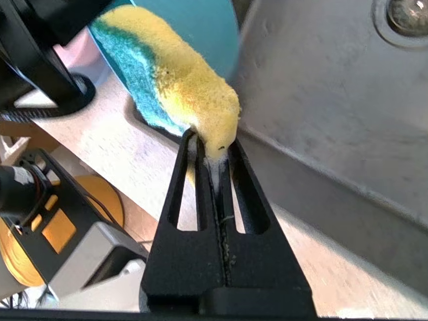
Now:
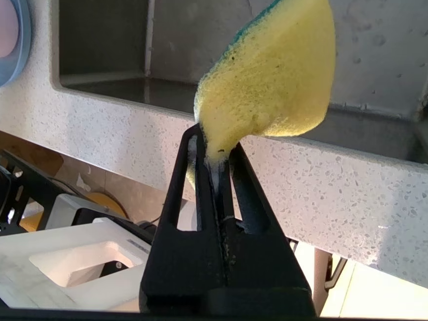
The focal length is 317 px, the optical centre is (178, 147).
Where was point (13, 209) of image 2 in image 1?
[39, 217]
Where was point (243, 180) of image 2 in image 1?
on the gripper
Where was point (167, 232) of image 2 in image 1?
on the gripper
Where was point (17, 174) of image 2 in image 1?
[53, 182]
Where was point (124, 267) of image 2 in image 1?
hidden
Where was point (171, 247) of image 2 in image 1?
on the gripper
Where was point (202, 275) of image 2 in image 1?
on the gripper
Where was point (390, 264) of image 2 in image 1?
out of view
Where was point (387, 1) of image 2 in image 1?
out of view
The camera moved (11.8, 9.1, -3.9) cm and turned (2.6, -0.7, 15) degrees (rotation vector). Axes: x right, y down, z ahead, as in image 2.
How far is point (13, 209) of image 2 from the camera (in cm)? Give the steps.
Same point in image 1: (39, 217)
Lens distortion: small
Without the rotation = (39, 217) rotated by (-2.6, 0.7, -15) degrees = (67, 265)
Disparity in y = 265 - 209 = 56 px
Pixels from centre = 265 - 147 = 118 px
Depth = (focal length · move down - pixels from centre · move ahead) / disparity = (317 · 9.1 - 118 · (-3.9)) / 56 = (2884.7 - (-460.2)) / 56 = 3344.9 / 56 = 59.7 cm
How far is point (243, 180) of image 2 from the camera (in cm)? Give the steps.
Same point in image 1: it moves with the camera, so can't triangulate
Depth ≈ 11.3 cm
